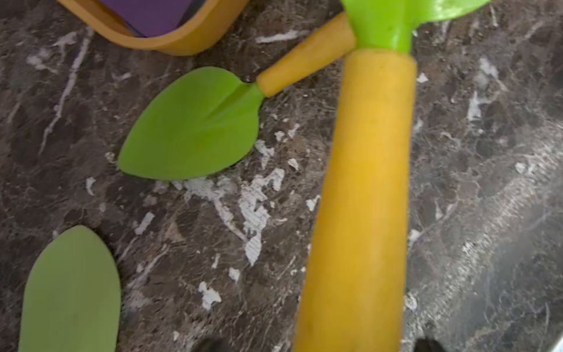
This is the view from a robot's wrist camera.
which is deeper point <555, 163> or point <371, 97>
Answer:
point <555, 163>
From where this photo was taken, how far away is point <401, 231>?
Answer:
The camera is 3 inches from point <401, 231>.
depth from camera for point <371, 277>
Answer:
It's about 3 inches away.
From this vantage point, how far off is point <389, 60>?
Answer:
3 inches.
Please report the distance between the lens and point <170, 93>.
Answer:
12 inches, roughly.
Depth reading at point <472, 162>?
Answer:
Around 11 inches.
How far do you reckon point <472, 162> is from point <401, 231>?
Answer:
Looks like 9 inches.
